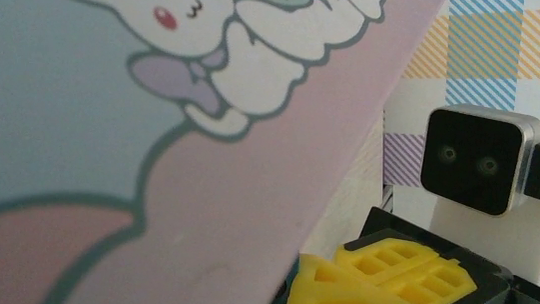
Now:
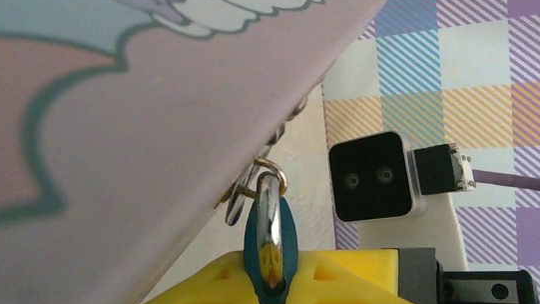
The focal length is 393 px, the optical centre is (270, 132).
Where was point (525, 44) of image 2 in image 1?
out of view
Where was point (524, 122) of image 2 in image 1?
out of view
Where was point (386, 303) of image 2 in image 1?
on the gripper
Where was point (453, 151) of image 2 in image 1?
moved
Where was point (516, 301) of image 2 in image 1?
moved
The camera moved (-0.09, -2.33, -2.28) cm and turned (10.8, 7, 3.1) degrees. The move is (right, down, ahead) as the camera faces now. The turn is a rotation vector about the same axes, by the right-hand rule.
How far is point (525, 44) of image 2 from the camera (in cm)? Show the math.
In image 1: out of view, so can't triangulate
Estimated depth ≈ 53.0 cm
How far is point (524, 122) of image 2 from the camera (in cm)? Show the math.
In image 1: out of view, so can't triangulate
Estimated depth ≈ 54.2 cm
